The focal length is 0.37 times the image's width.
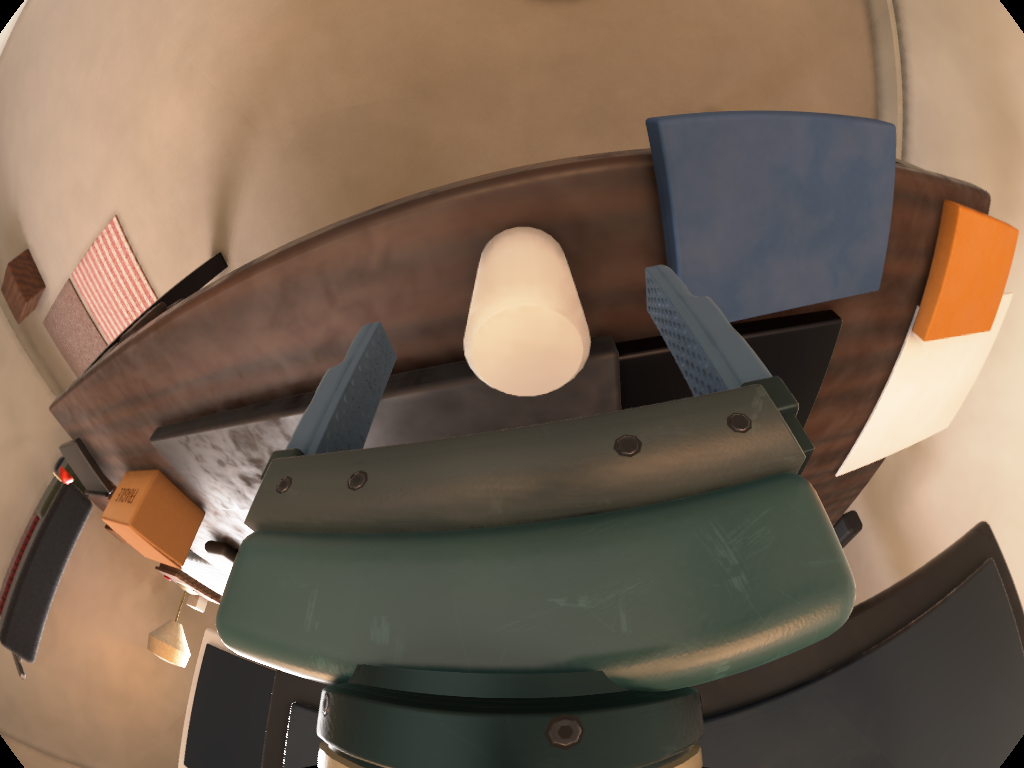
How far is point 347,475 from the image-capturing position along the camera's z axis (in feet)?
0.224

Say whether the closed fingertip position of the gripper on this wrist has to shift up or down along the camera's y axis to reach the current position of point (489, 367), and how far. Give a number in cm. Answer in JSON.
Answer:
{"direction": "down", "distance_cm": 2.2}

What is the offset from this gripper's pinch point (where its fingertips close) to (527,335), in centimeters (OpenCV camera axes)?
(0.6, 0.9, 0.3)

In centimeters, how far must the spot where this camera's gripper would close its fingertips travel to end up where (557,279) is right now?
3.0

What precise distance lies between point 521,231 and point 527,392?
0.099m

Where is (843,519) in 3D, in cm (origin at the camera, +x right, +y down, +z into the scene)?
(102.6, 41.9, 78.1)

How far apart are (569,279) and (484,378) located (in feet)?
0.211

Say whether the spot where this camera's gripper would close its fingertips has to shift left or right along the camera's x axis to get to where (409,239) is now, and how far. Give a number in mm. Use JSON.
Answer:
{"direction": "left", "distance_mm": 65}

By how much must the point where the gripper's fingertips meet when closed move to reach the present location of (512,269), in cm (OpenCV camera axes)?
(0.0, -2.3, 1.4)

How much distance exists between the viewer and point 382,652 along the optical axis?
40 millimetres

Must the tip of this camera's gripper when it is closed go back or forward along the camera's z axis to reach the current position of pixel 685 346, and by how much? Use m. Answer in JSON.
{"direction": "back", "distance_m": 0.043}

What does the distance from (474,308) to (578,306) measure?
45mm

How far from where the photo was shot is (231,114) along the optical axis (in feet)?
2.078

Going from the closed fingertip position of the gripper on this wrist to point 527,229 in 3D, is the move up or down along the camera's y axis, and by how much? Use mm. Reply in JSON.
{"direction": "up", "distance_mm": 63}

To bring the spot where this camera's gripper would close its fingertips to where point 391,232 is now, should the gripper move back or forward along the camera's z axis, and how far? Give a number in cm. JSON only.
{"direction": "forward", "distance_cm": 6.4}

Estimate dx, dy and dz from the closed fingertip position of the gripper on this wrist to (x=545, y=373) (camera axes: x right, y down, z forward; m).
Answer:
(0.015, 0.024, 0.016)

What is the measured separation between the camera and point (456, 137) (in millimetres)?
761

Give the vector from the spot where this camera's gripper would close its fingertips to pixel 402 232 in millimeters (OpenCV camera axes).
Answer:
(-69, -66, 64)

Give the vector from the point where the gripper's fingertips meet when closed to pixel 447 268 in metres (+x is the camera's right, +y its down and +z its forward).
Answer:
(-0.042, -0.045, 0.082)

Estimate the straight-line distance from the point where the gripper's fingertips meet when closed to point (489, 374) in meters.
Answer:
0.032
